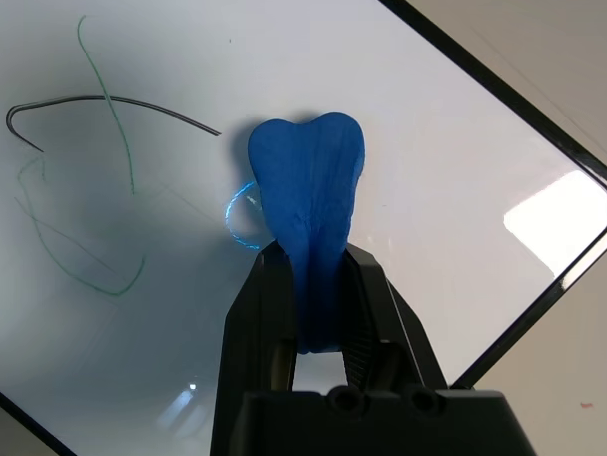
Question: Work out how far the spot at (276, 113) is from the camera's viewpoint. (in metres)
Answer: 0.159 m

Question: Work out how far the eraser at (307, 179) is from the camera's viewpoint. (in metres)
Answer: 0.123 m

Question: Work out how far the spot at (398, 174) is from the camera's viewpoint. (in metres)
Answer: 0.165 m

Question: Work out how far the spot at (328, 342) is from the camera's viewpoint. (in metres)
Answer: 0.123 m

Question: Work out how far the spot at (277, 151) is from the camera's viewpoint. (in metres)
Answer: 0.124 m

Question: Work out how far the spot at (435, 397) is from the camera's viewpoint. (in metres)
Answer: 0.067 m

